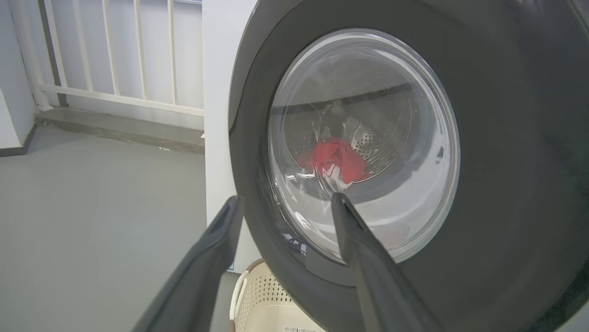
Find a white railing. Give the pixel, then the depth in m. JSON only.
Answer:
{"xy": [115, 56], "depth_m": 1.103}

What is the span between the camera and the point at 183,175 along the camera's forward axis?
1036 mm

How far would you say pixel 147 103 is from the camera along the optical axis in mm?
1197

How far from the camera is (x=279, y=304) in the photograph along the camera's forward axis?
21.71 inches

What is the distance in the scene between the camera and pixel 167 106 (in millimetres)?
1193

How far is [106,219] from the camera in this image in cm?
71.9

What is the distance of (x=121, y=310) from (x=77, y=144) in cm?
110.1

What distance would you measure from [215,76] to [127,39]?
1.046m

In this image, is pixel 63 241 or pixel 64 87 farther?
pixel 64 87

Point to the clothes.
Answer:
(338,162)

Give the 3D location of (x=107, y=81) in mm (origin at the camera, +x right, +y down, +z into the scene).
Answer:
(-1007, -426, 1168)

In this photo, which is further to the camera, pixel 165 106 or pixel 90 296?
pixel 165 106

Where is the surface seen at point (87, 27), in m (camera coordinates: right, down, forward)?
(-1.031, -0.659, 1.048)

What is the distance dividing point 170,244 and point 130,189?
14.67 inches

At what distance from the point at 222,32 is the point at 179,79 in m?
0.923

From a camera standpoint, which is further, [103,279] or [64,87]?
[64,87]

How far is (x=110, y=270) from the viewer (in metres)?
0.561

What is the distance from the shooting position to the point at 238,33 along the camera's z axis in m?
0.364

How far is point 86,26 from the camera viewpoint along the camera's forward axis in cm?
104.5

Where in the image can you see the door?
(506,162)
